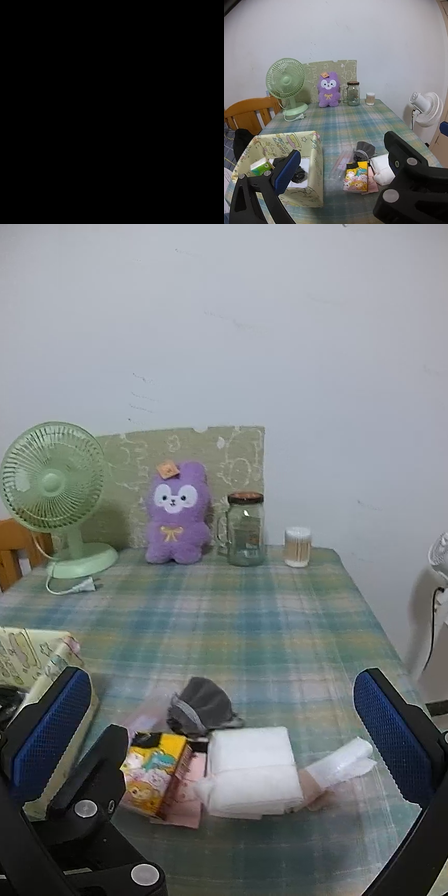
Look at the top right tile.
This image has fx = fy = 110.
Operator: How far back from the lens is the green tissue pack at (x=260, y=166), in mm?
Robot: 169 mm.
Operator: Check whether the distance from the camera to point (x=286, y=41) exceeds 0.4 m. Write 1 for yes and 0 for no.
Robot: 1
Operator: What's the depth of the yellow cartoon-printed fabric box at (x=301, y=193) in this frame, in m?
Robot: 0.115 m.
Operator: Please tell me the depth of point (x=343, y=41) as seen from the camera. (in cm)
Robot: 57.9 cm.
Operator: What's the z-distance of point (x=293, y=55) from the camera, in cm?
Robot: 60.0 cm.
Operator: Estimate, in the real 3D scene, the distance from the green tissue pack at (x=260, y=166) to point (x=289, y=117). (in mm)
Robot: 414 mm.
